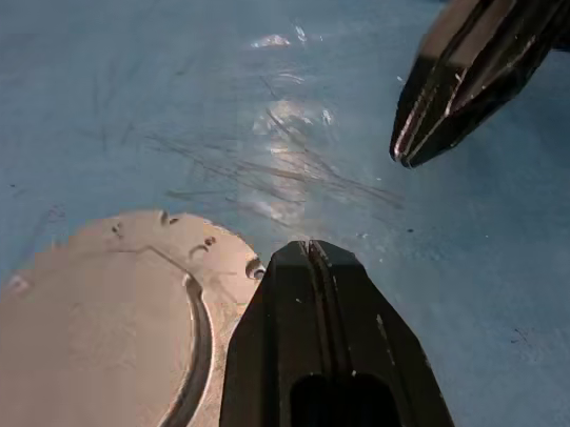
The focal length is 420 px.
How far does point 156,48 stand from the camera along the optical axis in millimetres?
257

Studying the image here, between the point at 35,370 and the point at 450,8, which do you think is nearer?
the point at 35,370

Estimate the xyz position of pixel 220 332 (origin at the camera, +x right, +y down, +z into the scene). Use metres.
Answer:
(-0.015, 0.027, 0.094)

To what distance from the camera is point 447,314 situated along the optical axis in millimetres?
140

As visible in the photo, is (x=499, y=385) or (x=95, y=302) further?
(x=499, y=385)

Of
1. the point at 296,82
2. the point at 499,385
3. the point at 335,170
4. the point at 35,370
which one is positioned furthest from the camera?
the point at 296,82

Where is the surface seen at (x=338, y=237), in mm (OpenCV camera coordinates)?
(21, 9, 163)

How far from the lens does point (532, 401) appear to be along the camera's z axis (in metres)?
0.123

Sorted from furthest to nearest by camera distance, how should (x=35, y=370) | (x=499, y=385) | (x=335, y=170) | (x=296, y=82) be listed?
(x=296, y=82) > (x=335, y=170) > (x=499, y=385) > (x=35, y=370)

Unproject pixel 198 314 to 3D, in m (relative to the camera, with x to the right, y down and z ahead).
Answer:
(-0.020, 0.024, 0.094)

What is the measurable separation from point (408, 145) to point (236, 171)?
0.089 meters

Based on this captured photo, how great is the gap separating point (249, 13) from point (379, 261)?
199mm

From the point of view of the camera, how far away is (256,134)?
203mm

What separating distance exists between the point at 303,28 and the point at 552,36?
0.534 ft

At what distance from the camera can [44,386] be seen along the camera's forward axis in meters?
0.088

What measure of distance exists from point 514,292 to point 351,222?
62mm

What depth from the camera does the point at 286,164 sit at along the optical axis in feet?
0.619

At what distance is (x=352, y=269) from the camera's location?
80 mm

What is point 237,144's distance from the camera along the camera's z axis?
199 mm

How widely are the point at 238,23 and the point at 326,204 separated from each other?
15.7 centimetres

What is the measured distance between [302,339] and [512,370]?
97 millimetres

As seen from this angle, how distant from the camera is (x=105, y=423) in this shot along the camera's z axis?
0.269ft

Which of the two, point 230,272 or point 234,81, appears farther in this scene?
point 234,81
